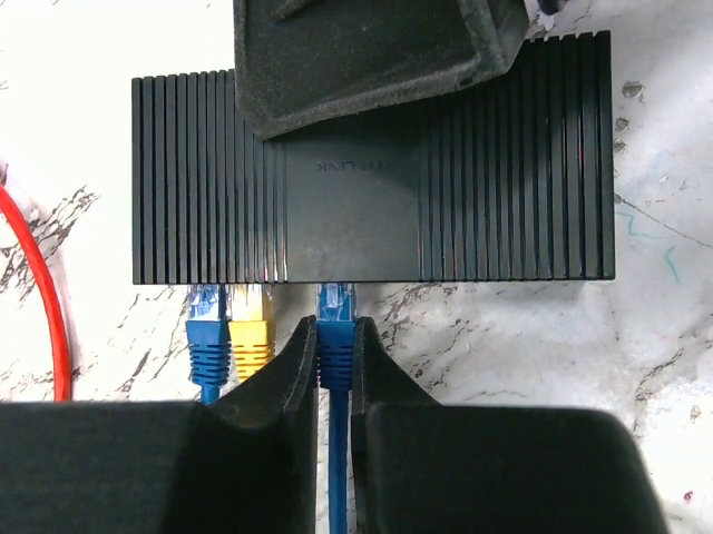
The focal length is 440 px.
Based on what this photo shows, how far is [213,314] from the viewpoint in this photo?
0.141 m

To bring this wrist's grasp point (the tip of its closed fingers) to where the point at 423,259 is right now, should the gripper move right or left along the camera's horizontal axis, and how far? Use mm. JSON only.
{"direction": "right", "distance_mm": 25}

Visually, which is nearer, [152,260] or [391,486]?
[391,486]

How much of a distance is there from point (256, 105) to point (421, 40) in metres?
0.052

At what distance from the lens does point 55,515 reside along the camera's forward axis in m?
0.030

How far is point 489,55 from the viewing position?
0.207 ft

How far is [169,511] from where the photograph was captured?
0.101ft

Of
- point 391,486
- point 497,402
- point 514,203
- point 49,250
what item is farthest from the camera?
point 49,250

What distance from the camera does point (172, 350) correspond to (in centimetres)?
17.3

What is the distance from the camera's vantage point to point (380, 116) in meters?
0.124

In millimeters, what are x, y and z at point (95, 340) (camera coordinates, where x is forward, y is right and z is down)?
(182, -112, 29)

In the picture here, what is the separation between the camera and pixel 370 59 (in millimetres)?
87

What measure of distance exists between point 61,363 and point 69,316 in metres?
0.020

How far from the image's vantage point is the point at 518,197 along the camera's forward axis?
12.0cm

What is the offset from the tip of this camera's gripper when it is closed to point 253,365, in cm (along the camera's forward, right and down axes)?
(-0.6, -2.8, 1.2)

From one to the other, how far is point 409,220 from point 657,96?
0.091 m

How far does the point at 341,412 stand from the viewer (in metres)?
0.073

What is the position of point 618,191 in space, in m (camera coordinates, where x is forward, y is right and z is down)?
(0.137, 0.082, -0.026)

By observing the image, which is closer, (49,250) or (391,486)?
(391,486)

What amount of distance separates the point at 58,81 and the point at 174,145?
11.7 cm

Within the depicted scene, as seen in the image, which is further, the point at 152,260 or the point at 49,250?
the point at 49,250

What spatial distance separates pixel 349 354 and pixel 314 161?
0.057 meters

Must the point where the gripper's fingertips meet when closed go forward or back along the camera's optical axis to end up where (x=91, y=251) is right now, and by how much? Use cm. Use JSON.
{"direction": "forward", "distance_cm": 3.8}

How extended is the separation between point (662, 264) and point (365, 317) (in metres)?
0.093

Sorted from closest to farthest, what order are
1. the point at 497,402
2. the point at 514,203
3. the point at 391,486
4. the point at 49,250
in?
1. the point at 391,486
2. the point at 514,203
3. the point at 497,402
4. the point at 49,250

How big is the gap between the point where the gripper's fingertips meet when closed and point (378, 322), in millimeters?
14

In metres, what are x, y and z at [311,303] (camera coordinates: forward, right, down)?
(0.159, -0.018, 0.011)
